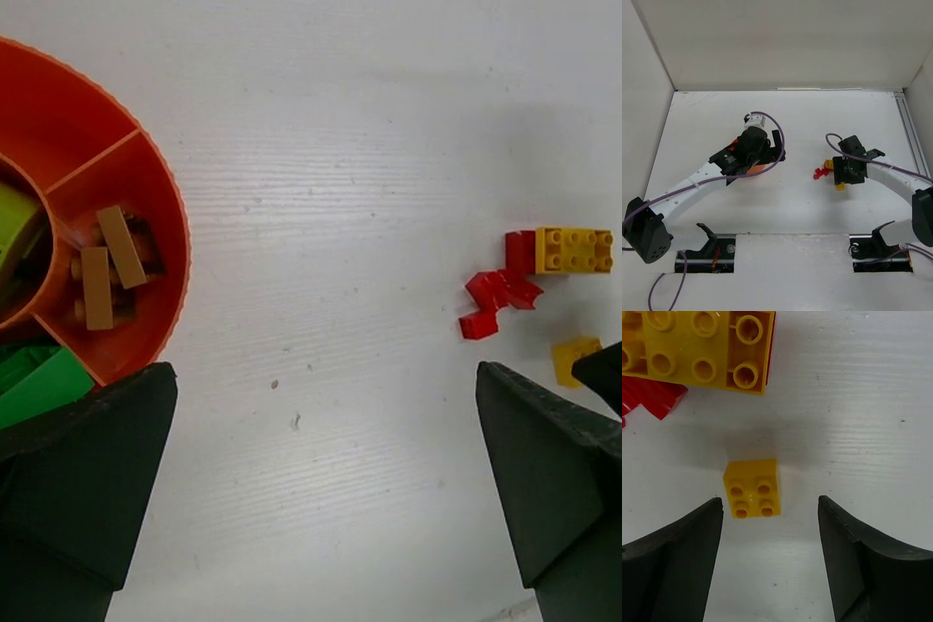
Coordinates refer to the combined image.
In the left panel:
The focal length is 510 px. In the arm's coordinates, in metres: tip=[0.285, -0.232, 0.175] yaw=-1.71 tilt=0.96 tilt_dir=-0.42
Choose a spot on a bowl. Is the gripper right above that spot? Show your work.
Bowl: at (177, 234)
Spot straight below the gripper: (229, 350)
Offset right in the image ≈ -0.035 m
Offset up in the image ≈ 0.052 m
Image right, in the arm's axes = (cos(yaw), sin(yaw)) = (cos(-1.71), sin(-1.71)) = (-0.139, -0.990)
Image up, in the arm's axes = (-sin(yaw), cos(yaw)) = (0.990, -0.139)
Move = offset right × image right + offset up × image up = -0.035 × (-0.139, -0.990) + 0.052 × (0.990, -0.139) = (0.056, 0.027) m
Target = tip + move = (0.285, -0.232) + (0.056, 0.027) = (0.341, -0.205) m
Length of the move = √(0.056² + 0.027²) = 0.062 m
Lined up (within 0.02 m)? 0.062 ≥ 0.02, so no
